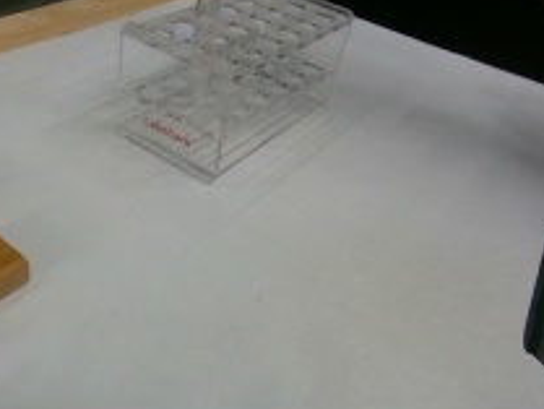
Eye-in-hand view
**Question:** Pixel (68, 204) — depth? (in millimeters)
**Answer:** About 300 millimeters.

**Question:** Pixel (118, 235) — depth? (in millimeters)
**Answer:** About 290 millimeters.

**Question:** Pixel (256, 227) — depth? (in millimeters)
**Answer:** About 320 millimeters.

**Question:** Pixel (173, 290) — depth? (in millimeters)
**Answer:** About 268 millimeters.

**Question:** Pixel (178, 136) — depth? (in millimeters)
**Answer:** About 344 millimeters.

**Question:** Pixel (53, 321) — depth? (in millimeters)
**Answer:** About 237 millimeters.

